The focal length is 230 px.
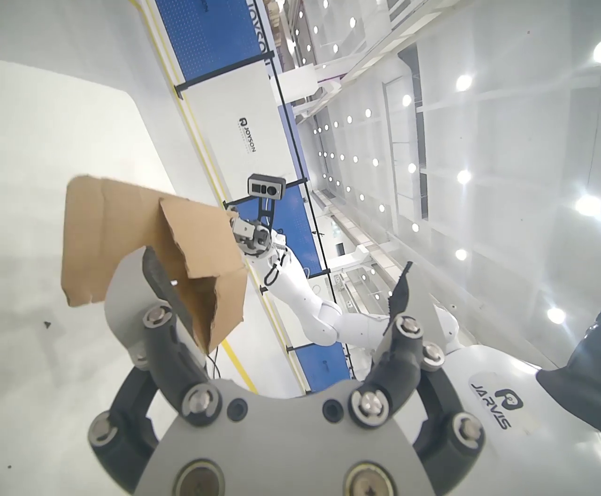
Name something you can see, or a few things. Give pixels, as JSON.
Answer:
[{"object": "carton", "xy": [122, 229]}]

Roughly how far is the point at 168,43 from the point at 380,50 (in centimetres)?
418.5

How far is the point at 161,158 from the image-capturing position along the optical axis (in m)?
1.82

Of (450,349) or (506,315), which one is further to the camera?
(506,315)

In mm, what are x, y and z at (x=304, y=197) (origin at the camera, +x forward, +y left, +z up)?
(3176, -245, 771)

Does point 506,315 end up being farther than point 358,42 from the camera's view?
No

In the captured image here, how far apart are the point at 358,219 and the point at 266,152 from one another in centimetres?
556.1

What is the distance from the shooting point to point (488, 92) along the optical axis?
327.8 cm

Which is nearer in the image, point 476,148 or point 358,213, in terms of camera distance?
point 476,148

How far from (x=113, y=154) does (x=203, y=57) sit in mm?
2940

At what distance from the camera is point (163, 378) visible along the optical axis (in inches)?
2.49

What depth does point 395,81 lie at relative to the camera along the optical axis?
4.91 meters

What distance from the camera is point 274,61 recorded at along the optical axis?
249.5 cm

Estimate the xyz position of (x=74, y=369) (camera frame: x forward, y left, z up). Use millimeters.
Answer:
(233, 237, -131)

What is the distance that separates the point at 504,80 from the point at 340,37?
419.2cm

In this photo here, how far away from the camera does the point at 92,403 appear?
0.24 metres

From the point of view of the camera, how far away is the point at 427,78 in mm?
4140

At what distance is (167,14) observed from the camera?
2.23 m
